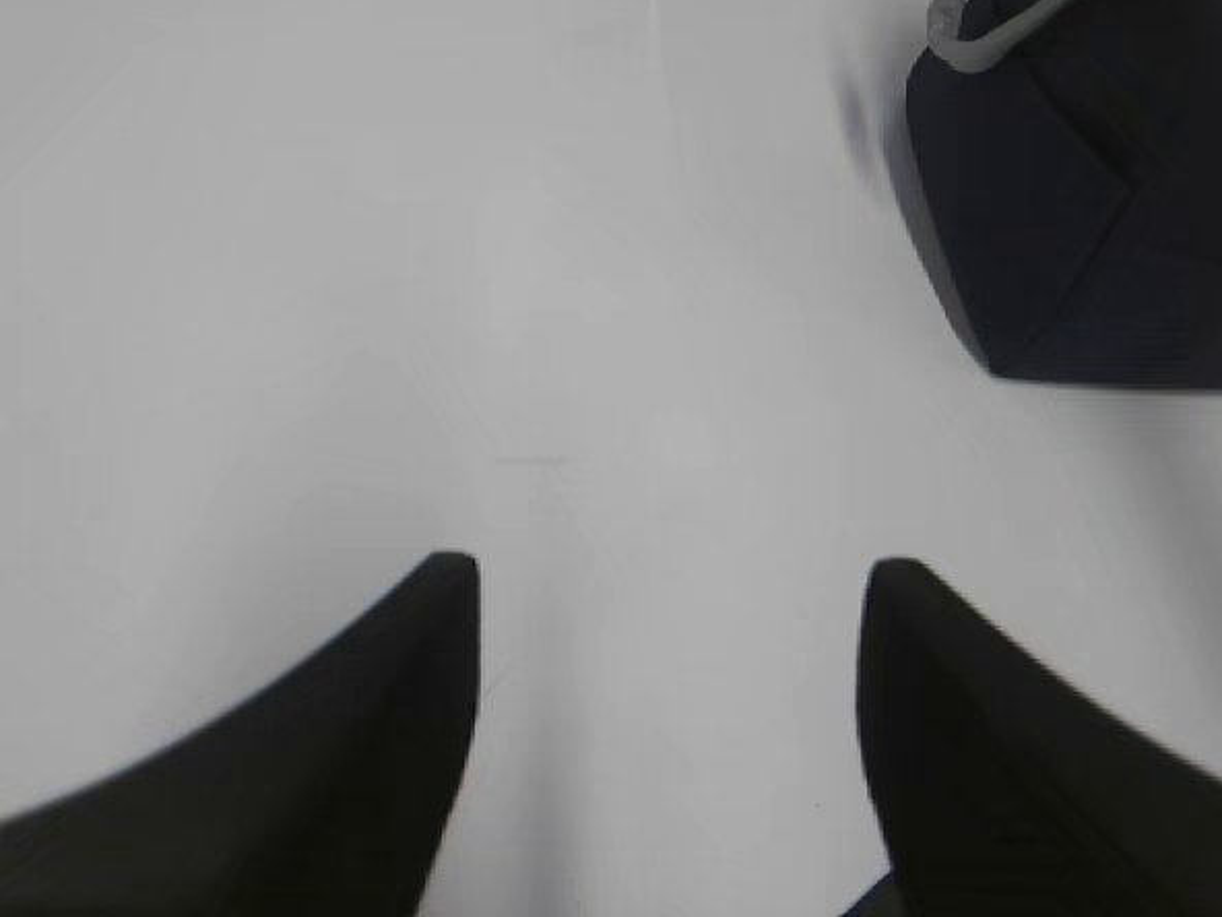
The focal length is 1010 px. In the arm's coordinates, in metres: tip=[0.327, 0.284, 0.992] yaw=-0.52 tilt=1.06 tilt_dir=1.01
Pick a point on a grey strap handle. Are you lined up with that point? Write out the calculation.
Grey strap handle: pixel (979, 54)
Going straight down, the gripper lands: below the picture
Offset right in the picture ≈ 0.155 m
Offset up in the picture ≈ 0.377 m
Picture right, in the arm's axes = (cos(yaw), sin(yaw)) = (cos(-0.52), sin(-0.52)) = (0.868, -0.497)
Picture up, in the arm's axes = (-sin(yaw), cos(yaw)) = (0.497, 0.868)
Move = offset right · picture right + offset up · picture up = 0.155 · (0.868, -0.497) + 0.377 · (0.497, 0.868) = (0.322, 0.250) m
Goal = tip + move = (0.327, 0.284) + (0.322, 0.250) = (0.649, 0.534) m
Distance to move = √(0.322² + 0.250²) = 0.408 m
Lined up (within 0.02 m)? 0.408 ≥ 0.02, so no
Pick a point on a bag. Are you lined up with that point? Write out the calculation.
Bag: pixel (1117, 102)
Going straight down, the gripper lands: below the picture
Offset right in the picture ≈ 0.189 m
Offset up in the picture ≈ 0.303 m
Picture right, in the arm's axes = (cos(yaw), sin(yaw)) = (cos(-0.52), sin(-0.52)) = (0.868, -0.497)
Picture up, in the arm's axes = (-sin(yaw), cos(yaw)) = (0.497, 0.868)
Move = offset right · picture right + offset up · picture up = 0.189 · (0.868, -0.497) + 0.303 · (0.497, 0.868) = (0.315, 0.169) m
Goal = tip + move = (0.327, 0.284) + (0.315, 0.169) = (0.642, 0.453) m
Distance to move = √(0.315² + 0.169²) = 0.357 m
Lined up (within 0.02 m)? 0.357 ≥ 0.02, so no
